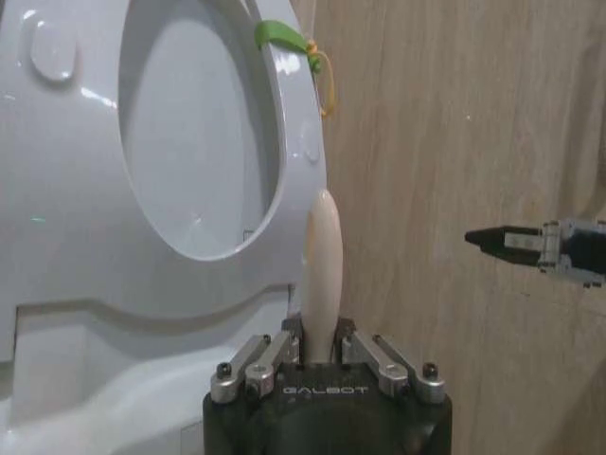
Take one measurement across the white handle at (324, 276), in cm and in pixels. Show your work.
Real size ≈ 2.2 cm
Endpoints: (303, 275), (342, 278)
Size in the image = √((342 − 303)² + (278 − 275)²) = 39 px
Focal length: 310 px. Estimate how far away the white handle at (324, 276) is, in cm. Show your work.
Depth = focal length × real size ÷ size in the image = 310 × 2.2 ÷ 39 = 17.5 cm
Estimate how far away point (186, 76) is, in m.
0.399
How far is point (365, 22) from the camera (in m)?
0.775
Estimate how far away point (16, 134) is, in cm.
23.3
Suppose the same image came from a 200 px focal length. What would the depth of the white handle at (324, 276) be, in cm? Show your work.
Depth = focal length × real size ÷ size in the image = 200 × 2.2 ÷ 39 = 11.3 cm
